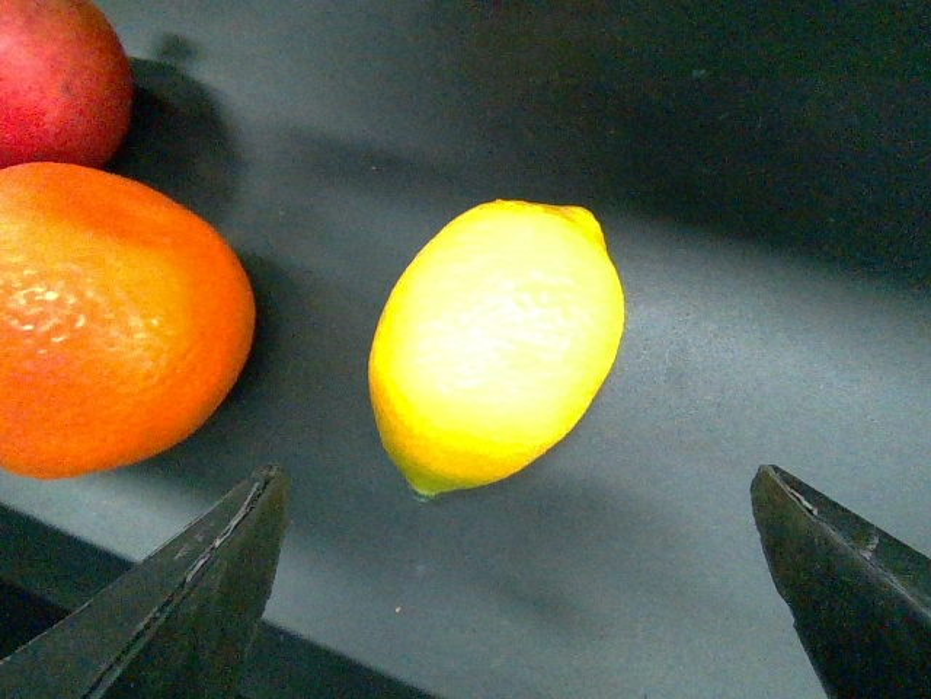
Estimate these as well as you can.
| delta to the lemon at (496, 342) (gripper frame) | Left: 1mm / up: 6mm / forward: 42mm |
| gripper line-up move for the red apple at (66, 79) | Left: 139mm / up: 54mm |
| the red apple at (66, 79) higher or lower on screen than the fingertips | Higher |
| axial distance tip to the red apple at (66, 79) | 132mm |
